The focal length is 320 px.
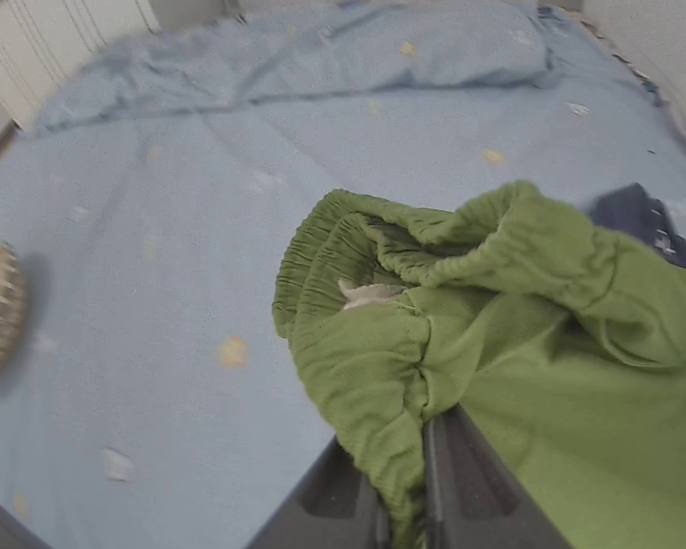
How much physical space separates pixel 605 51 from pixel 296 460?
98.0cm

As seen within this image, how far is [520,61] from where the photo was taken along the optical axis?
0.439m

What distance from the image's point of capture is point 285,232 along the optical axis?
410 millimetres

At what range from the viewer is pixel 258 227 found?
0.421m

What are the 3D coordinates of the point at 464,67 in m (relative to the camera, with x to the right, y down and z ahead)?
(0.208, -0.368, 0.471)

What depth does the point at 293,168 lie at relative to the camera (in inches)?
18.19

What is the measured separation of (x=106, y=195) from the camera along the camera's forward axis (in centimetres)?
52.7

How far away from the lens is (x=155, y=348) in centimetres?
36.9

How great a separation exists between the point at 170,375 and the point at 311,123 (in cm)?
42.4

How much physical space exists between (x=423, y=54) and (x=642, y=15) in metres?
0.596

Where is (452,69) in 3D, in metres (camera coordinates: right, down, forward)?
(0.188, -0.365, 0.478)

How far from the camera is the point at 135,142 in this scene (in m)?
0.590

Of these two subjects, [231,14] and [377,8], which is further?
[231,14]

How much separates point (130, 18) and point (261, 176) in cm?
116.8

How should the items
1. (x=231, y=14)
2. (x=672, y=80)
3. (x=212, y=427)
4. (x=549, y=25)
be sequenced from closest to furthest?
(x=212, y=427) → (x=672, y=80) → (x=549, y=25) → (x=231, y=14)

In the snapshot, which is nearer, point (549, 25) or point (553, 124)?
point (553, 124)

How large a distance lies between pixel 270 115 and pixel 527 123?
0.452 meters

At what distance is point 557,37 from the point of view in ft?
1.774

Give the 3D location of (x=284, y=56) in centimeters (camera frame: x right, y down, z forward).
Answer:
(-13.0, -42.2, 55.0)

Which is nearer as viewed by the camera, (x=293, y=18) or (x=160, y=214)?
(x=160, y=214)

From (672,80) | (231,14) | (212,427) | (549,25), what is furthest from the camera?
(231,14)

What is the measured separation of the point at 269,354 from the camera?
34.1 cm

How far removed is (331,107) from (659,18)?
767 mm
